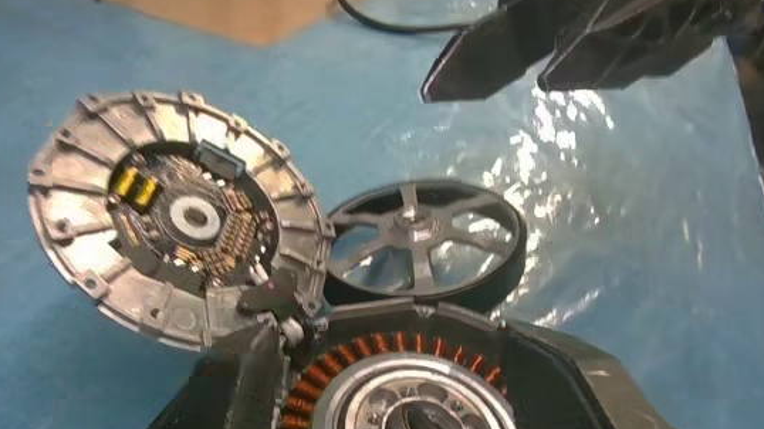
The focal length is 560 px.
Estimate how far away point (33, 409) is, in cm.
17.4
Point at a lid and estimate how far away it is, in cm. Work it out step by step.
Pixel: (169, 208)
Endpoints: (44, 146), (321, 297)
Size in the image = sqrt((321 - 44)^2 + (297 - 146)^2) = 315 px
Real size ≈ 8.9 cm
Depth = focal length * real size / size in the image = 560 * 8.9 / 315 = 15.8 cm
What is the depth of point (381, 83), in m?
0.397
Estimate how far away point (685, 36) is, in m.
0.164
